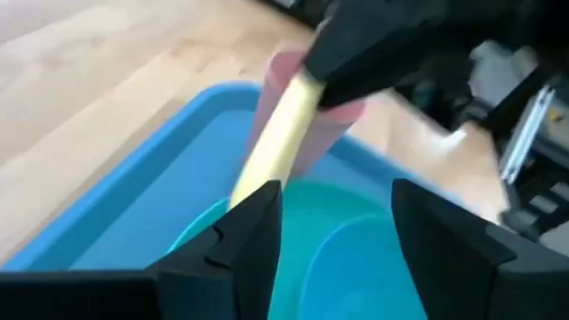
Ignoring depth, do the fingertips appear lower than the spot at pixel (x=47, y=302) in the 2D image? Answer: no
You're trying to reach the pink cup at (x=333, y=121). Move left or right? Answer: right
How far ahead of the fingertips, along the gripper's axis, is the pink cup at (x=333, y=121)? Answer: 0.134 m
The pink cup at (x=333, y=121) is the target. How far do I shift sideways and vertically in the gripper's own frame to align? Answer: right by 0.012 m, down by 0.022 m
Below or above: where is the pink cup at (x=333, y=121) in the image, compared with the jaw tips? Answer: above
